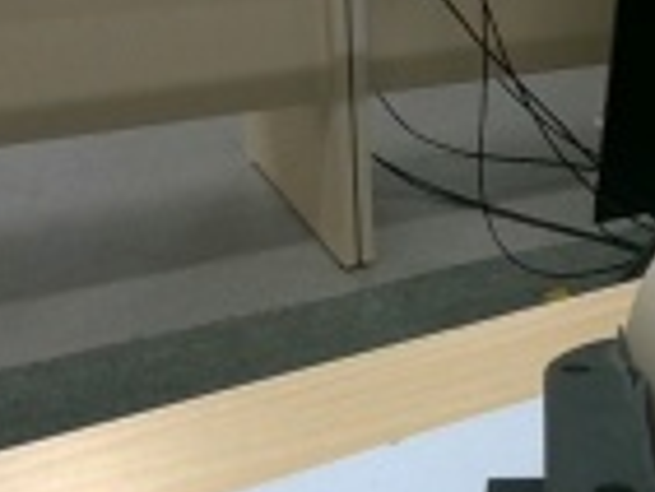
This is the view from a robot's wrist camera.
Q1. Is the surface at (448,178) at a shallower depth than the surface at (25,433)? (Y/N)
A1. N

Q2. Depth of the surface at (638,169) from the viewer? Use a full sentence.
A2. The camera's distance to the surface at (638,169) comes out to 5 feet.

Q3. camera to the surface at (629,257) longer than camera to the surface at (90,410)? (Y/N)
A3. Y

